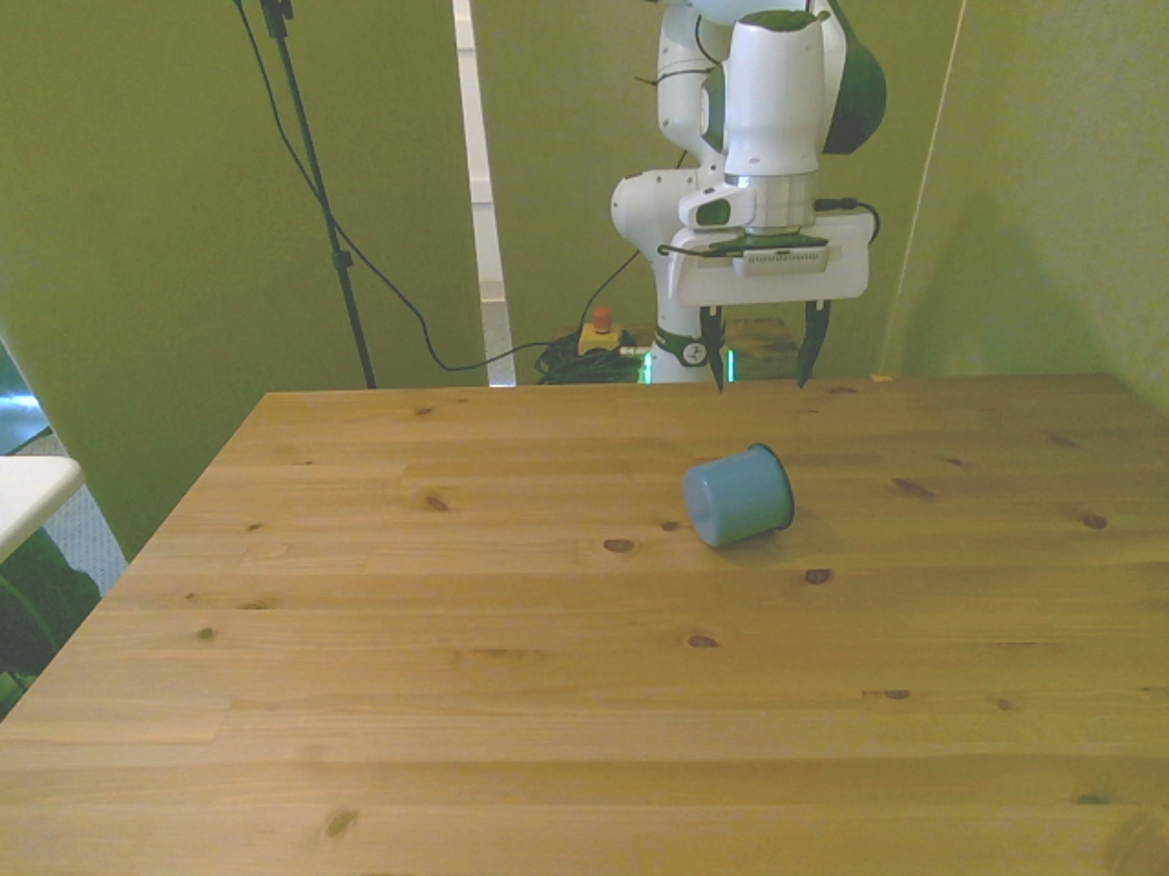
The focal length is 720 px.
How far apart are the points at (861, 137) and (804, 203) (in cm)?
12.3
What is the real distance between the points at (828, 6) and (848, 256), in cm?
27.8
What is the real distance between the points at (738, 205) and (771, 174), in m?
0.038
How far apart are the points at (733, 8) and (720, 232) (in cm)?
32.0
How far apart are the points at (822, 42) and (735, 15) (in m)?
0.255
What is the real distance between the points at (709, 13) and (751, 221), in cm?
33.6
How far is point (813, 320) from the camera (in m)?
0.735
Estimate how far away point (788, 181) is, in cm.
64.3
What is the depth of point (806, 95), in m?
0.614
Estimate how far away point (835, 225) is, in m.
0.686
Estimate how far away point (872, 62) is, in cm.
68.8
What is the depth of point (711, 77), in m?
0.695
